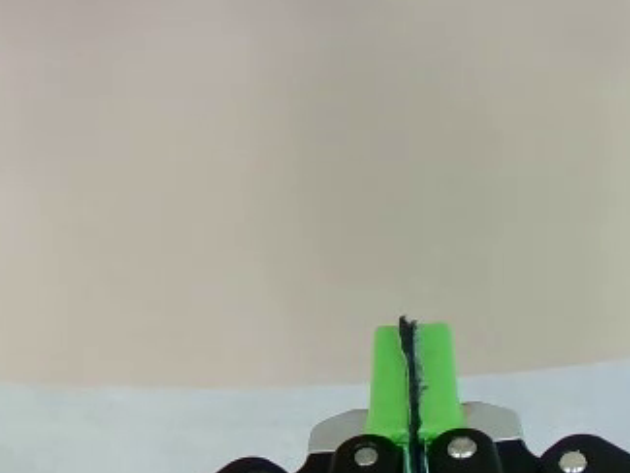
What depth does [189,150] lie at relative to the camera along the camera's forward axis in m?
0.425

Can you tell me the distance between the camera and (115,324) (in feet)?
1.614

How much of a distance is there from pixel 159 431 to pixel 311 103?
1.479 metres

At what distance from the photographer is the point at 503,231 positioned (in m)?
0.441

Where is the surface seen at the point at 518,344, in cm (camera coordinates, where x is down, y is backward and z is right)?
(7.8, -48.3, 14.4)

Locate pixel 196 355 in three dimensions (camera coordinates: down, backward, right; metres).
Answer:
(0.087, -0.501, -0.086)

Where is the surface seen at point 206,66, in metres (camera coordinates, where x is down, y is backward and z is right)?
(-0.099, -0.400, -0.064)

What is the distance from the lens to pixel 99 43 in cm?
39.5

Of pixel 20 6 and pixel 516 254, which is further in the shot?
pixel 516 254

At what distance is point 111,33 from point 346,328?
0.248m

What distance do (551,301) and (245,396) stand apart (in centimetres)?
126.2

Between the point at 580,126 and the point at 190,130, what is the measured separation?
239mm

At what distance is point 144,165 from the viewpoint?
1.414ft

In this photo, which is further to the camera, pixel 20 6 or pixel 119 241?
pixel 119 241

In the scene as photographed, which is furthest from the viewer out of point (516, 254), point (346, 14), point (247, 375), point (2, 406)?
point (2, 406)

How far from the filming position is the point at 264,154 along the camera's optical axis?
0.424 meters

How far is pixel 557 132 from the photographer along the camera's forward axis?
16.03 inches

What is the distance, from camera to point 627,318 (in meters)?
0.470

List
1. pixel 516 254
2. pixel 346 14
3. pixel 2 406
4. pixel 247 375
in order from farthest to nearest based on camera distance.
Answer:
pixel 2 406 > pixel 247 375 > pixel 516 254 > pixel 346 14

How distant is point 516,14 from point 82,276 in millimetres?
333

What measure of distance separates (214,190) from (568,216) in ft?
0.747

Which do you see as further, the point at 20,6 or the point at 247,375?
the point at 247,375

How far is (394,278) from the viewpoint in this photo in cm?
46.1
